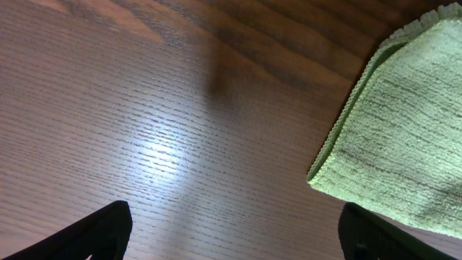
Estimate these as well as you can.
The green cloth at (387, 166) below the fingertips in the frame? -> No
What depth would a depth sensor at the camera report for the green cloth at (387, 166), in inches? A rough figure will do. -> Approximately 6 in
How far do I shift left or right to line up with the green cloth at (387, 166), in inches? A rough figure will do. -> Right: 4 in
